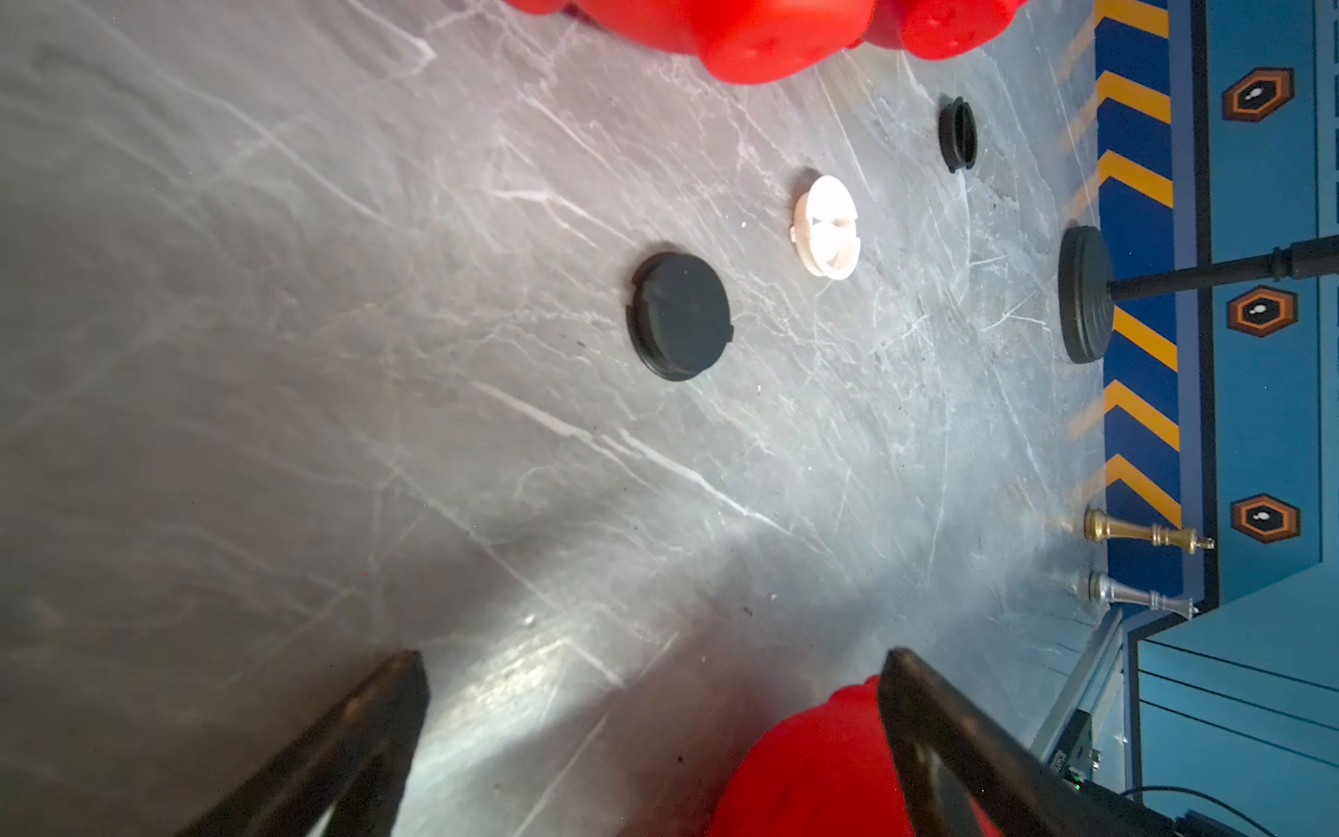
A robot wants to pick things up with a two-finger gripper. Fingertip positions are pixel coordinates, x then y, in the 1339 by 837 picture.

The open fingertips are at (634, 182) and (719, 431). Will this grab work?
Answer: Yes

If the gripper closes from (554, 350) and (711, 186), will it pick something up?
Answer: No

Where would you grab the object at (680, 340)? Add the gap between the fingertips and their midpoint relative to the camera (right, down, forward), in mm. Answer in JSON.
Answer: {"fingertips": [[657, 216], [697, 413]], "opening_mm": 55, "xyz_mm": [7, -26, 139]}

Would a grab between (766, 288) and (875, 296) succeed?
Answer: No

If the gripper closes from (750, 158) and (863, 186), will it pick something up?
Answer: No

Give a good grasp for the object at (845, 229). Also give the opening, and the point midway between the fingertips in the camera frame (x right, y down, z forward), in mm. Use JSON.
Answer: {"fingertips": [[803, 151], [835, 308]], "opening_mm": 57, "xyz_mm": [64, -65, 183]}

